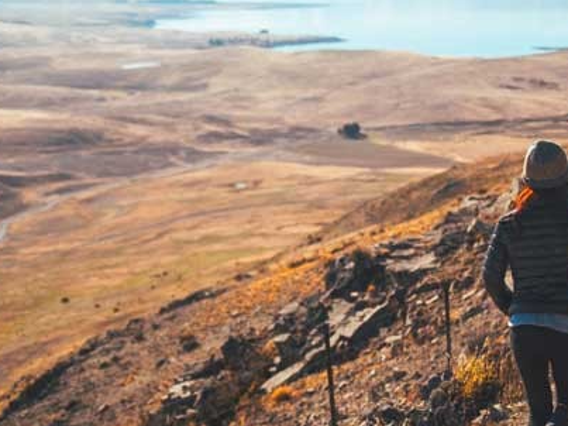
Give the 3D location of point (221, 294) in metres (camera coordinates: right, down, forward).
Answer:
(-2.77, 3.60, 42.45)

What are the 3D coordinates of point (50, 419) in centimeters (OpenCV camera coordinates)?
(-733, 646, 3000)

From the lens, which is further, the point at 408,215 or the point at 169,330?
the point at 408,215

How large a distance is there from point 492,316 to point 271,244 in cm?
5522

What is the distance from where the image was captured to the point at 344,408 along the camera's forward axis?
1768 centimetres

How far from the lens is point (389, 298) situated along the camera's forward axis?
2410 cm

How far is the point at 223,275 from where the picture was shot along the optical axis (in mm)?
59122

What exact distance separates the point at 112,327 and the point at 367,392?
103ft

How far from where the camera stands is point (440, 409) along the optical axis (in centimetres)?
1273

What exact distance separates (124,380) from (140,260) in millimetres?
44554

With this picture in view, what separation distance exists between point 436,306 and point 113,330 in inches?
890

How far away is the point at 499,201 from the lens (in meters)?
29.5

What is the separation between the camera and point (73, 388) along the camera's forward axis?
32541mm

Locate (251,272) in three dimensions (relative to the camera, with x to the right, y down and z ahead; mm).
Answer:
(-1649, 3020, 48246)

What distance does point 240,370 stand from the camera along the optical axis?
25.3 metres

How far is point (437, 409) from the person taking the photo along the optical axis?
12.8 m

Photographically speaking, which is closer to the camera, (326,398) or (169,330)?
(326,398)

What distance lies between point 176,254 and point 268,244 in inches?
303

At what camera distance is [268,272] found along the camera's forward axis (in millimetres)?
44677

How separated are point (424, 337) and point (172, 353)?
49.1 ft

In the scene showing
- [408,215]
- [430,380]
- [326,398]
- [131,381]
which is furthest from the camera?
[408,215]

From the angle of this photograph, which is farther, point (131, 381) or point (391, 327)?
point (131, 381)

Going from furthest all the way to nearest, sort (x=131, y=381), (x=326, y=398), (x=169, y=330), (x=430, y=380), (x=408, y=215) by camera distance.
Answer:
(x=408, y=215)
(x=169, y=330)
(x=131, y=381)
(x=326, y=398)
(x=430, y=380)
